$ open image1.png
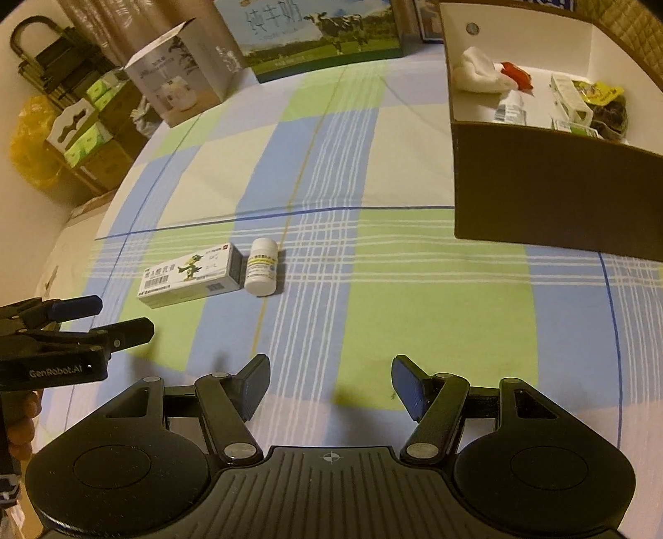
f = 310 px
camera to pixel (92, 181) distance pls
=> 43.4 inches
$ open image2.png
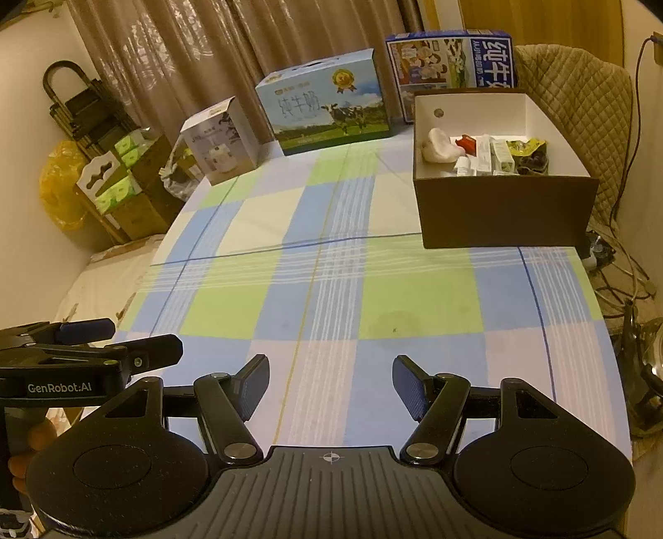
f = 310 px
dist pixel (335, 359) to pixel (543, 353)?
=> 9.4 inches
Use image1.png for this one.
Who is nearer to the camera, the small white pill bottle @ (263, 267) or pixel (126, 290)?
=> the small white pill bottle @ (263, 267)
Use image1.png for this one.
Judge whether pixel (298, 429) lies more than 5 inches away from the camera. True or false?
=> true
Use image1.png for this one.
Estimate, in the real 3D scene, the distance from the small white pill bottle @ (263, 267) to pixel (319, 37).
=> 16.3 inches
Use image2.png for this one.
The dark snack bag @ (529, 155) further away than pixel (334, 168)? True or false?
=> false
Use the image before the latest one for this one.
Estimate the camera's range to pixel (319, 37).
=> 16.2 inches
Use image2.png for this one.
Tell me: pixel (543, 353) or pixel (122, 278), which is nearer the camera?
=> pixel (543, 353)
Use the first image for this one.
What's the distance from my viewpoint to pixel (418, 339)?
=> 8.4 inches
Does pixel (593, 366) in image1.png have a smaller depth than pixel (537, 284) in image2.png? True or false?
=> true
